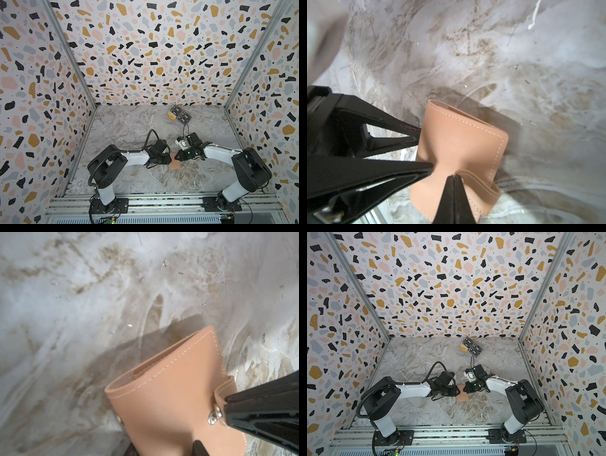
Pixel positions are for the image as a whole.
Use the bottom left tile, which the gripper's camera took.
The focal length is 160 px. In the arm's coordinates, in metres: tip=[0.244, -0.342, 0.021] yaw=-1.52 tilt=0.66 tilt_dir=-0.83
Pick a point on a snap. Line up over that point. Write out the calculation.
Snap: pixel (215, 418)
Going straight down, the gripper lands at: (163, 454)
Offset right in the picture ≈ 0.037 m
Offset up in the picture ≈ 0.013 m
Picture right, in the arm's axes = (cos(yaw), sin(yaw)) = (cos(-1.52), sin(-1.52)) = (0.051, -0.999)
Picture up, in the arm's axes = (-sin(yaw), cos(yaw)) = (0.999, 0.051)
Move = offset right · picture right + offset up · picture up = 0.037 · (0.051, -0.999) + 0.013 · (0.999, 0.051) = (0.015, -0.036) m
Target = tip + move = (0.244, -0.342) + (0.015, -0.036) = (0.259, -0.378) m
Length of the move = √(0.015² + (-0.036)²) = 0.039 m
Lined up already (within 0.02 m)? 0.039 ≥ 0.02, so no
